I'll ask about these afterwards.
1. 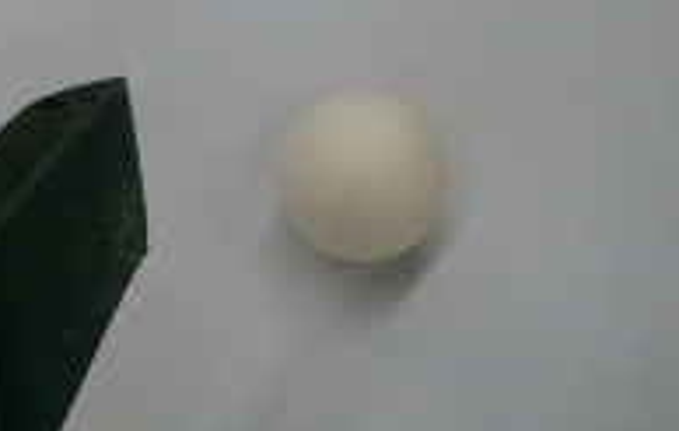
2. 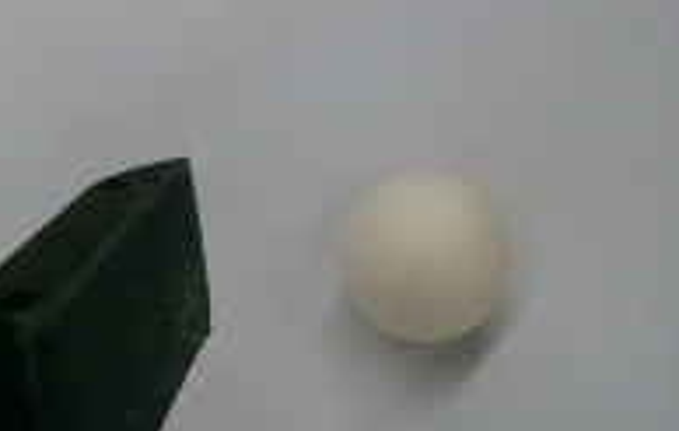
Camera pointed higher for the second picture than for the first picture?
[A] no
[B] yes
[B]
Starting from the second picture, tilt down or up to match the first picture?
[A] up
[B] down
[B]
